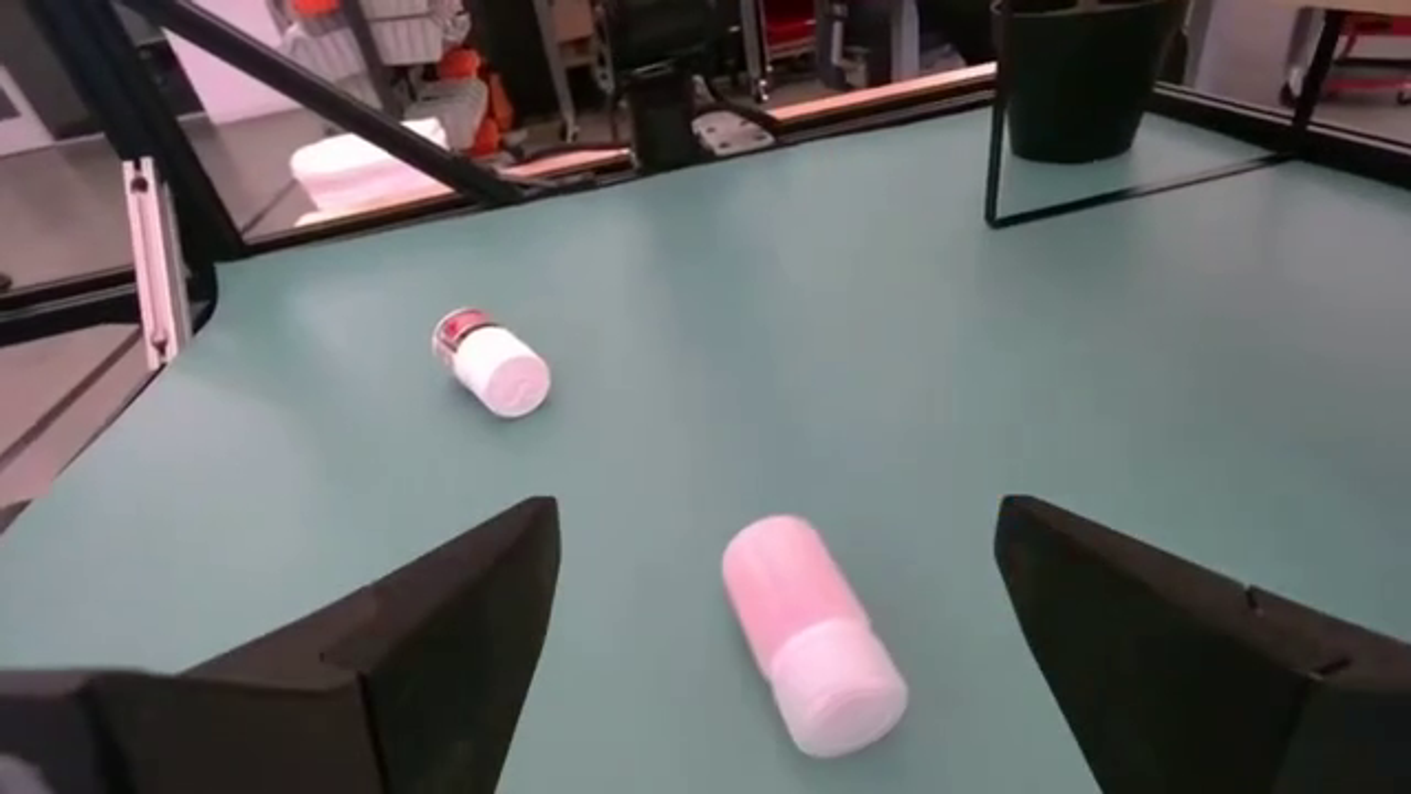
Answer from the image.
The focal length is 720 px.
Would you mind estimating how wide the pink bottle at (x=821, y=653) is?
~0.032 m
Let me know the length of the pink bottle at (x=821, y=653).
~0.066 m
